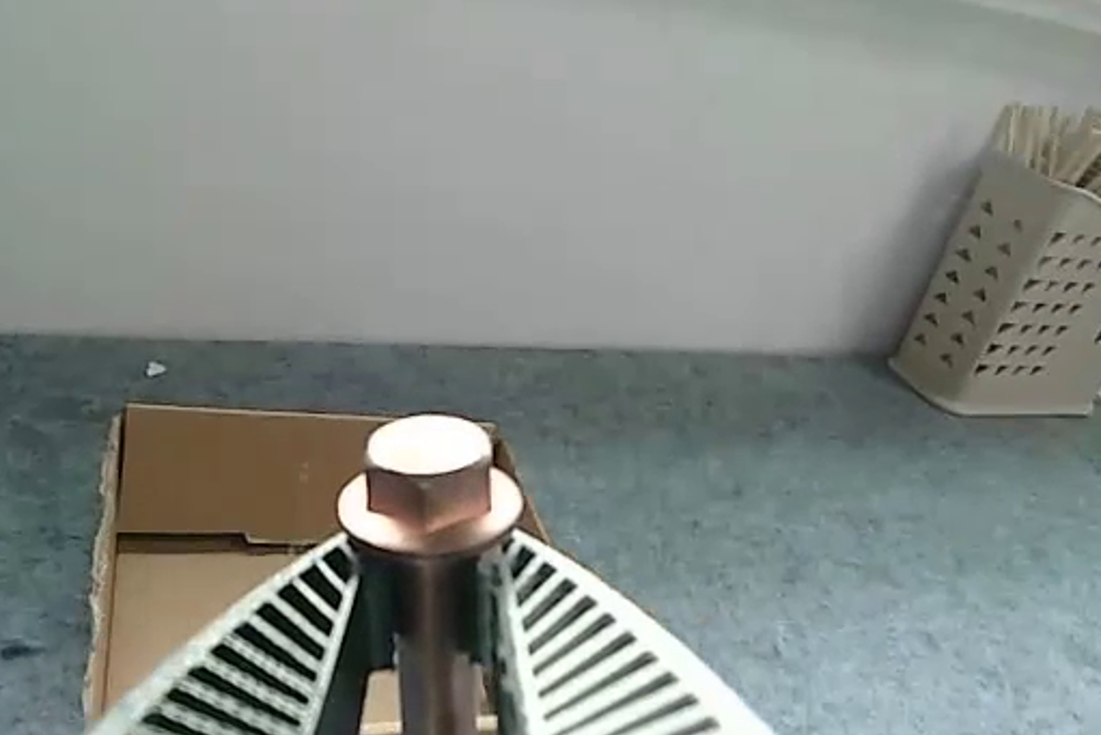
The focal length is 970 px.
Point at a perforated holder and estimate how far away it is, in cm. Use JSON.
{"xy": [1035, 264], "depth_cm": 58.9}
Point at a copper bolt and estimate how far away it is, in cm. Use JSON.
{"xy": [431, 611], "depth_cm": 11.9}
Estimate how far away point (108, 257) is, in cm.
47.7
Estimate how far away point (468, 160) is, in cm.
51.0
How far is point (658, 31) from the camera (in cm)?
50.4
